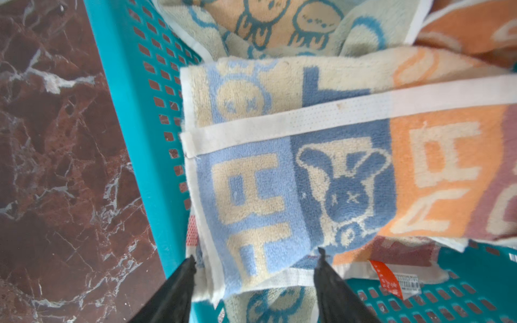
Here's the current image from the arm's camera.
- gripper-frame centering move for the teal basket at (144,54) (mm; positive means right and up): -66, 93
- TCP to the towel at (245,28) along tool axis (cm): 16.9
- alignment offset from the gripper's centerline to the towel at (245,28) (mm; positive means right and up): -4, 119
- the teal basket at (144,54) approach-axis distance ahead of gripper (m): 0.071
